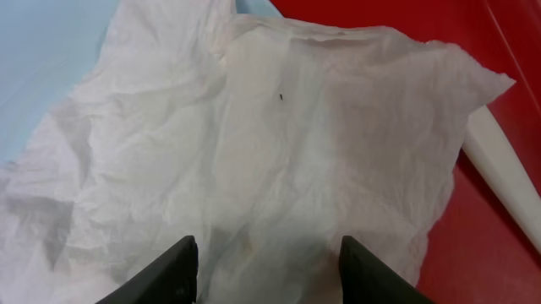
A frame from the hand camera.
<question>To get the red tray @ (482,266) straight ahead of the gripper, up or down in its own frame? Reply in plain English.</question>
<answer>In the tool frame, pointing straight at the red tray @ (482,266) requires the gripper to move down.</answer>
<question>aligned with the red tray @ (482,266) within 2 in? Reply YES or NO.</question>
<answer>NO</answer>
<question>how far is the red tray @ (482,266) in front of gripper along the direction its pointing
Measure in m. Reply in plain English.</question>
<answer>Depth-wise, along the approach, the red tray @ (482,266) lies in front of the fingers by 0.022 m.</answer>
